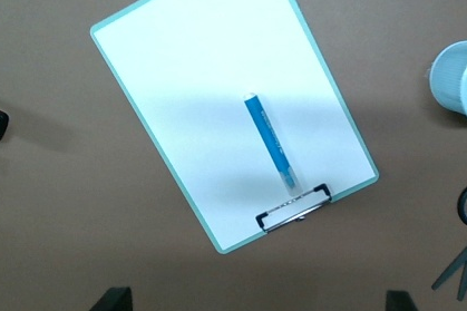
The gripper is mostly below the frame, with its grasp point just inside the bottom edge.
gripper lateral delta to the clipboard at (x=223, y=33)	left by 0.062 m
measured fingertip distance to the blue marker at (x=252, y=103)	0.345 m
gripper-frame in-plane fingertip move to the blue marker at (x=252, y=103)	left by 0.030 m / up by 0.068 m
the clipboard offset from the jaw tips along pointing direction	0.341 m
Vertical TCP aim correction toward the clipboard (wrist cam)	up
